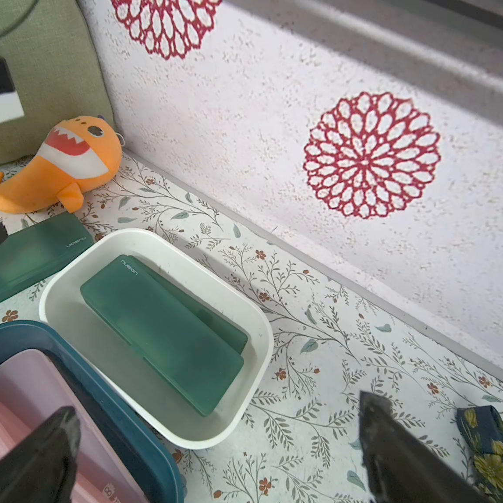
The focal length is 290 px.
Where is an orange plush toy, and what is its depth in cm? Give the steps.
Pixel: (58, 168)
Edges: (9, 213), (113, 130)
Size in pixels = √((113 - 9)² + (213 - 130)²) = 133 px
Actual size ≈ 19.4 cm
Depth = focal length · actual size / size in pixels = 290 · 19.4 / 133 = 42.3 cm
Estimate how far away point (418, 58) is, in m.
0.319
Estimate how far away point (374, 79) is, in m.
0.350
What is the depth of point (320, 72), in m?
0.372
